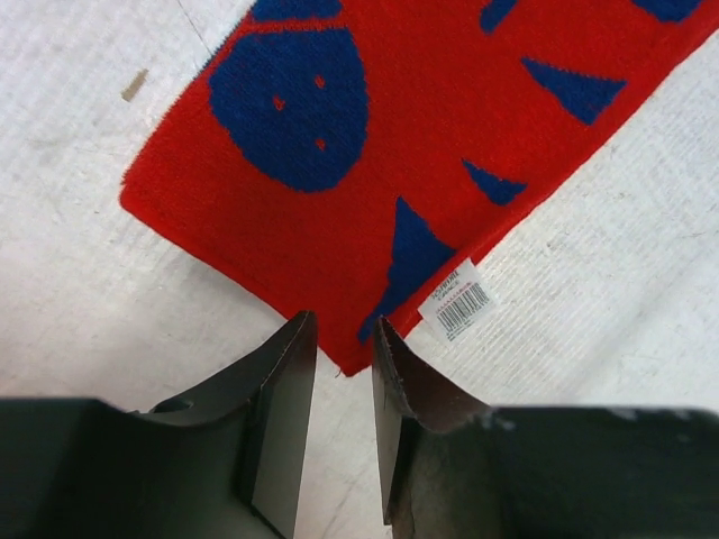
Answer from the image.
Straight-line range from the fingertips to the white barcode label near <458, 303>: 0.064 m.
